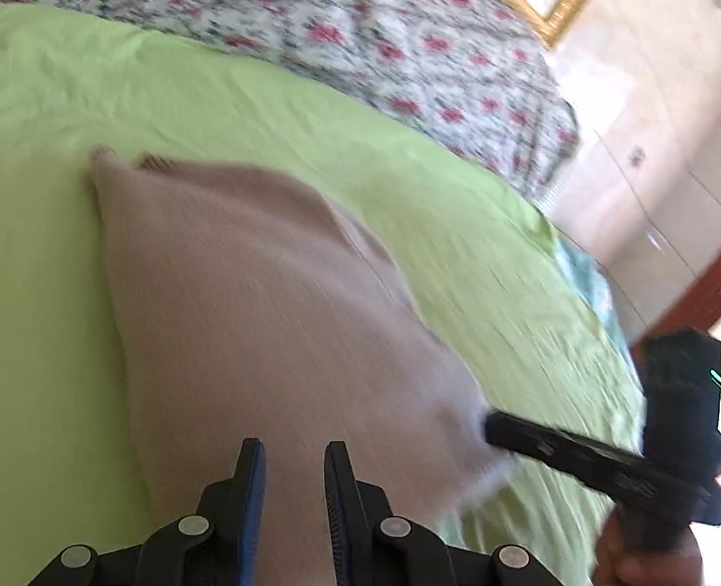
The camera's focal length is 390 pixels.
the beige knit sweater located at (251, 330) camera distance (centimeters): 17.6
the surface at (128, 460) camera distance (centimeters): 14.5
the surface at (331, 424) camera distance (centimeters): 17.1
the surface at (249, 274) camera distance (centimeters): 19.8
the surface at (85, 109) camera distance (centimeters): 31.4
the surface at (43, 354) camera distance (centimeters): 15.0
